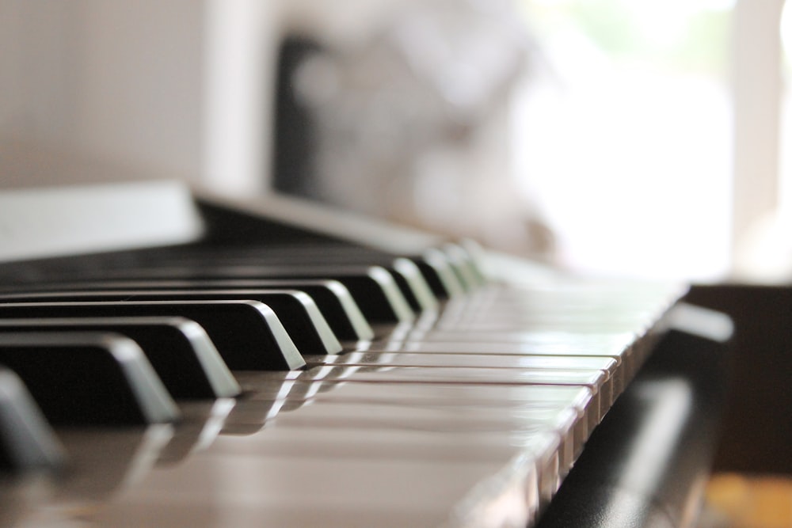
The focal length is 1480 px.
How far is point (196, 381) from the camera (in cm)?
30.8
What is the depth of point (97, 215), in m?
0.48
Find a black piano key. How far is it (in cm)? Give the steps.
Pixel: (353, 277)
Edges: (108, 270), (403, 296)
Size in pixels = sqrt((403 - 108)^2 + (296 - 270)^2) = 296 px
True size ≈ 8.5 cm
Distance = focal length * true size / size in pixels = 1480 * 8.5 / 296 = 42.5 cm
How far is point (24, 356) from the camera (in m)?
0.29
